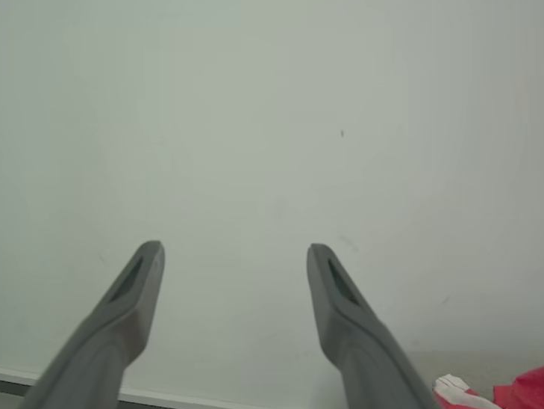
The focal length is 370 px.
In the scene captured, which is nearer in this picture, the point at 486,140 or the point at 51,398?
the point at 51,398

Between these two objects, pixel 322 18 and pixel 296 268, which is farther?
pixel 296 268

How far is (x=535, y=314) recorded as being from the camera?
1.913 feet

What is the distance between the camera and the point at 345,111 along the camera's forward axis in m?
0.505

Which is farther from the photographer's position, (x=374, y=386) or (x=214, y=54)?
(x=214, y=54)

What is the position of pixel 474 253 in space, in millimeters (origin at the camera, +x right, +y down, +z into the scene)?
(297, 72, 558)

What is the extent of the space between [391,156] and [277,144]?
0.520 ft

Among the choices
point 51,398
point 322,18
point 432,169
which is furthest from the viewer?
point 432,169

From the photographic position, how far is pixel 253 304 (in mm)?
618

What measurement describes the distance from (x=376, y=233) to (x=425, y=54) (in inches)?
9.93

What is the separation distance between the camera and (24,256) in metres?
0.626

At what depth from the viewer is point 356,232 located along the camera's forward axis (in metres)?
0.561

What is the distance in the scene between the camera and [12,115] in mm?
540

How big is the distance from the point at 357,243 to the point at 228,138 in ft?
0.824

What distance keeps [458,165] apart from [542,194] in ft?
0.402

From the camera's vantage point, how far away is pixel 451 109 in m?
0.495

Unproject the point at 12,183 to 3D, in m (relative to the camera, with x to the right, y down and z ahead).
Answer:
(-0.446, -0.035, 0.580)

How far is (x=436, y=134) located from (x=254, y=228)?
0.289m

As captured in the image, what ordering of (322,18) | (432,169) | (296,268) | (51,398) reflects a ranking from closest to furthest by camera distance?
(51,398)
(322,18)
(432,169)
(296,268)

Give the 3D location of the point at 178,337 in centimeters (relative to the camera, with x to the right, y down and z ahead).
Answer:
(-17.2, 24.5, 65.5)

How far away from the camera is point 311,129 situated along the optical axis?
516 millimetres

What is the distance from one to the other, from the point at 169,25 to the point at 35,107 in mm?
254

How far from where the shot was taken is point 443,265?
56.8 centimetres
